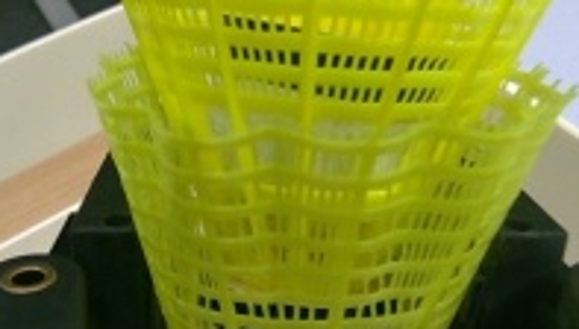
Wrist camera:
Of the two, the spot at (60, 57) and the spot at (221, 239), the farther is the spot at (60, 57).
Looking through the camera, the shuttlecocks at (313, 215) is about 6.4 centimetres away.
Of the spot at (72, 124) and the spot at (10, 4), the lower depth value goes to the spot at (72, 124).
